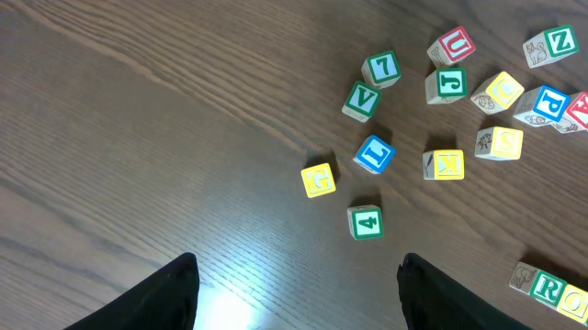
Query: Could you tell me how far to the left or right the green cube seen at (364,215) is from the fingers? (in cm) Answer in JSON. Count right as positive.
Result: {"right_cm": 7.0}
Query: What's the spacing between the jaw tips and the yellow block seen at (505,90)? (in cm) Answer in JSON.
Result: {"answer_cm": 32.2}
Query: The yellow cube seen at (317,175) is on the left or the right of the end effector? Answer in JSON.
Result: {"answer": "right"}
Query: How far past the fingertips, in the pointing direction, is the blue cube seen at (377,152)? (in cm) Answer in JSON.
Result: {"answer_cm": 21.1}
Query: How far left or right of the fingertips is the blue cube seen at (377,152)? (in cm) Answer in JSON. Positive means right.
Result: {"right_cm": 8.3}
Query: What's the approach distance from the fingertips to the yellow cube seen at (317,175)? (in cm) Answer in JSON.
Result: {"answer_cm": 20.1}
